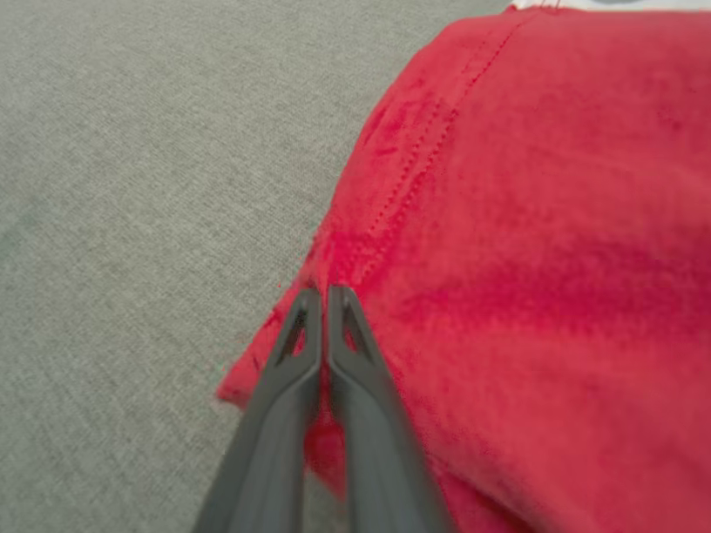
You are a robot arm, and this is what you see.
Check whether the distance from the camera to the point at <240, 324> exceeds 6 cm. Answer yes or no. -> Yes.
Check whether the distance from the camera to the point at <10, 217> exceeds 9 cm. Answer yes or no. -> Yes.
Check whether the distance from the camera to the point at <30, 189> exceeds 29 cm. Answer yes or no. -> No.
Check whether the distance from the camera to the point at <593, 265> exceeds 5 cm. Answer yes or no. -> Yes.
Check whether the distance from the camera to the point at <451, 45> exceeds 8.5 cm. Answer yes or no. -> Yes.
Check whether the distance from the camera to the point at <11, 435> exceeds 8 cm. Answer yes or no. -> Yes.
